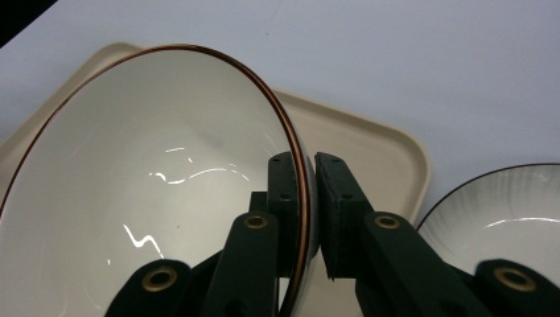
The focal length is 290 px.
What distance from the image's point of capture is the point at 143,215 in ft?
0.538

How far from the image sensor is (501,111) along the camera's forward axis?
0.210m

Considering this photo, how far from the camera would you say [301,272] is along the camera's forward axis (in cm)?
7.1

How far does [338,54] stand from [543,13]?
17.3cm

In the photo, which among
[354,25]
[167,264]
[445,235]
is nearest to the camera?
[167,264]

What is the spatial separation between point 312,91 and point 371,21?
0.102 metres

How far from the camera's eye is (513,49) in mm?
233

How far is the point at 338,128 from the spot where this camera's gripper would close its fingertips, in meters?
0.127

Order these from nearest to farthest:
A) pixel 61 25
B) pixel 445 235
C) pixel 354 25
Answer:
pixel 445 235 → pixel 354 25 → pixel 61 25

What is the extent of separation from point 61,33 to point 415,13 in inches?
17.54

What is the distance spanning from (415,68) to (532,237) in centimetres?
15.0

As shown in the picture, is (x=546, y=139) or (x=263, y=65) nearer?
(x=546, y=139)

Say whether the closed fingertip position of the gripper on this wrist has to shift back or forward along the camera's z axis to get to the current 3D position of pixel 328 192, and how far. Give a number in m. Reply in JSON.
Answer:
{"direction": "back", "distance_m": 0.029}

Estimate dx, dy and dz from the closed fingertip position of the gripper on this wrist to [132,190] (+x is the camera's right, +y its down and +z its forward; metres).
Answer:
(-0.093, 0.010, 0.052)

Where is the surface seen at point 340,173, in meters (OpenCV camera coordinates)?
(0.019, 0.004, 0.089)

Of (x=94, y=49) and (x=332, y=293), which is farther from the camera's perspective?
(x=94, y=49)

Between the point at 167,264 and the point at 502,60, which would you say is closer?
the point at 167,264

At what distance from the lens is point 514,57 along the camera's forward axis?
23.0cm

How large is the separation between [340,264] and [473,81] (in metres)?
0.224

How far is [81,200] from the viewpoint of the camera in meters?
0.154

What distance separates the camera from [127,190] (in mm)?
164

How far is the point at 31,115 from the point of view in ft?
0.991

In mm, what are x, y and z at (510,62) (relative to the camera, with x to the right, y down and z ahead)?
(186, -78, 228)

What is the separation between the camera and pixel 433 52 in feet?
0.816

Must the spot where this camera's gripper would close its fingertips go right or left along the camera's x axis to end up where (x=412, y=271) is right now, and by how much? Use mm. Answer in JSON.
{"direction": "right", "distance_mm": 16}

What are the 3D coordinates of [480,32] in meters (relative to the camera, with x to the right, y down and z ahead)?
(0.176, -0.111, 0.249)

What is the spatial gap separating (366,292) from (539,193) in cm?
16.0
